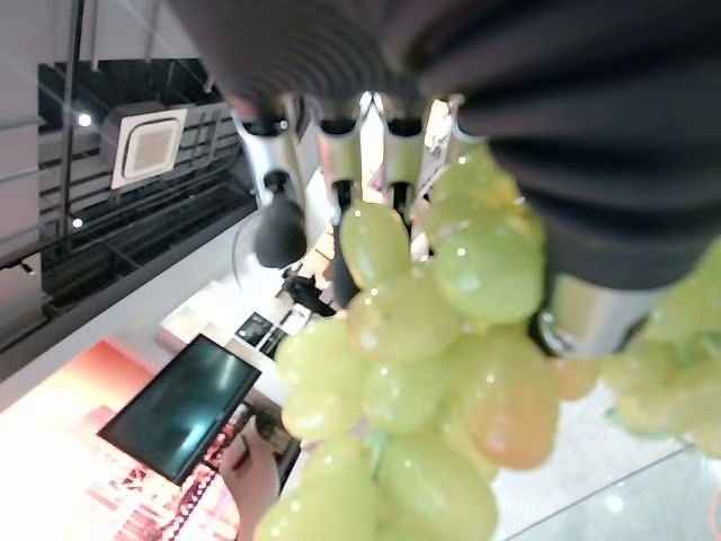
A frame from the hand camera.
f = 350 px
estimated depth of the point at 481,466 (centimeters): 9.6
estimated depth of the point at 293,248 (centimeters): 12.3
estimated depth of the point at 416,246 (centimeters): 14.2
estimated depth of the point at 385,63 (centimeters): 6.9
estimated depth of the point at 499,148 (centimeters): 6.4
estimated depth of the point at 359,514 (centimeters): 9.0
